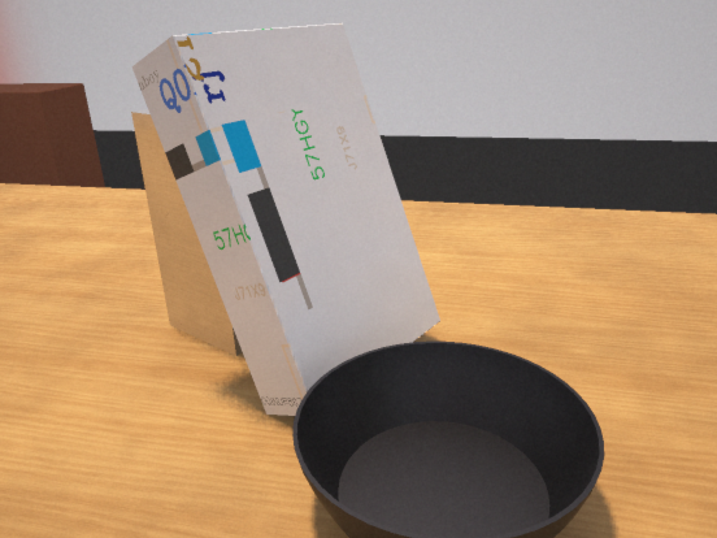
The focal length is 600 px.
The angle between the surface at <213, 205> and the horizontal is 90 degrees.
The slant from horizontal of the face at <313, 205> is 68 degrees.
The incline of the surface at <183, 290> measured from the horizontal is 90 degrees.
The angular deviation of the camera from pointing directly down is 66 degrees.
